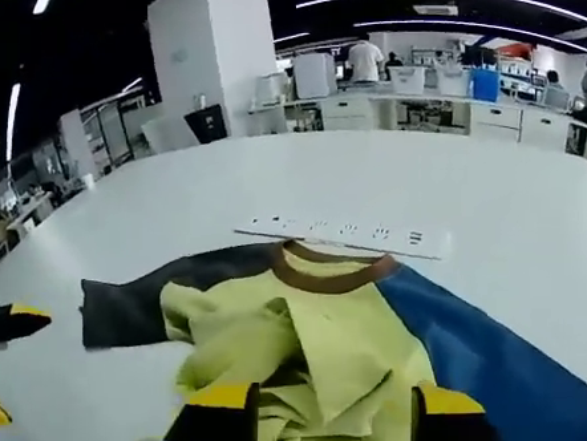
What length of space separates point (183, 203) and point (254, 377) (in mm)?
499

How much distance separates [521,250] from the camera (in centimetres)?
24.7

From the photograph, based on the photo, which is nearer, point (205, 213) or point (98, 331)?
point (98, 331)

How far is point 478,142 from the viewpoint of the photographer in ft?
2.04

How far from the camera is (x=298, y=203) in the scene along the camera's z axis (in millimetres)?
451

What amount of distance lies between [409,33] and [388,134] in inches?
235.80

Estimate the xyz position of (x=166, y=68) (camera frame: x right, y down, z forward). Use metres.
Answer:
(-1.451, -1.719, 2.566)

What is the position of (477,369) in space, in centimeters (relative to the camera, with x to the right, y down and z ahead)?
(13.1, 10.6, 14.8)

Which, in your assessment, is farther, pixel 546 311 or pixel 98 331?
pixel 98 331

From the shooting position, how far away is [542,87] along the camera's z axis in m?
2.88

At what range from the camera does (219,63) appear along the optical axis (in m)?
2.31

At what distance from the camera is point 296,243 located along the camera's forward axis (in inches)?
13.45

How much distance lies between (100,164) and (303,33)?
17.053ft

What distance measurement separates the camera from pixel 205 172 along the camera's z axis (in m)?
0.76

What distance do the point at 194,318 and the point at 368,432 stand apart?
166mm

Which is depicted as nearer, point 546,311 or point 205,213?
point 546,311

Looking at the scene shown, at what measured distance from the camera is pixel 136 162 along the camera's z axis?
145.7 centimetres

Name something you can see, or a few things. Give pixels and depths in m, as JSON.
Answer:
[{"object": "brown collar", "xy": [331, 267], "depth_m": 0.286}, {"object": "dark grey sleeve", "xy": [125, 307], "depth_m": 0.291}, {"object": "white pillar", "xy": [211, 41], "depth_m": 2.203}, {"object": "table", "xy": [490, 179], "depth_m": 0.418}, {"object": "white power strip", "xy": [344, 234], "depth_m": 0.347}]
